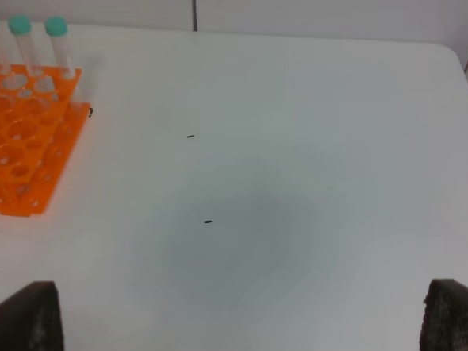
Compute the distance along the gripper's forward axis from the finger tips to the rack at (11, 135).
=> About 358 mm
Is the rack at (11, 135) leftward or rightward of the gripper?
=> Left
